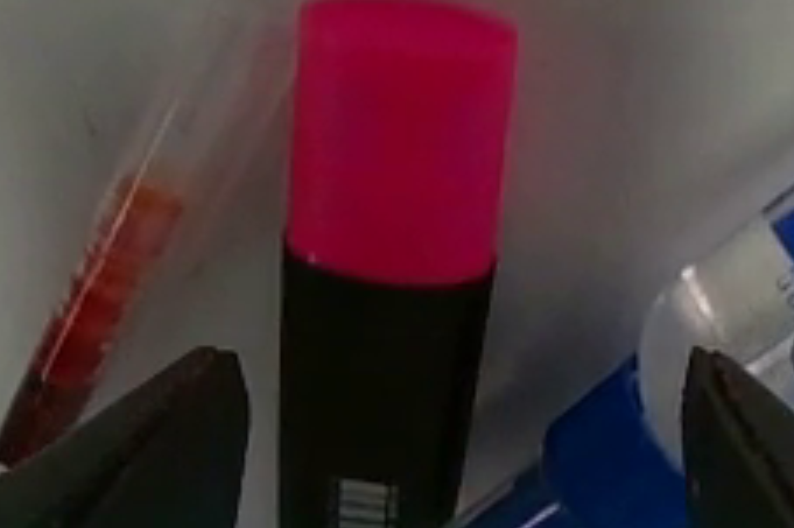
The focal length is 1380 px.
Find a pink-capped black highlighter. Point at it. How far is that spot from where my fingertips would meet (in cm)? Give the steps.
Where the fingertips would meet: at (460, 380), depth ≈ 14.9 cm
Pink-capped black highlighter: at (403, 82), depth ≈ 15.9 cm
Forward = object depth - fingertip depth = 15.9 - 14.9 = 1.0 cm
Right of the fingertips ≈ -0.7 cm
Down from the fingertips ≈ -3.3 cm
Total distance = √(forward² + right² + down²) = √(1.0² + (-0.7)² + (-3.3)²) = 3.5 cm
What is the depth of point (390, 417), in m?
0.183
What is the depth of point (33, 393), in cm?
19.6
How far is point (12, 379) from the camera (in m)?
0.203
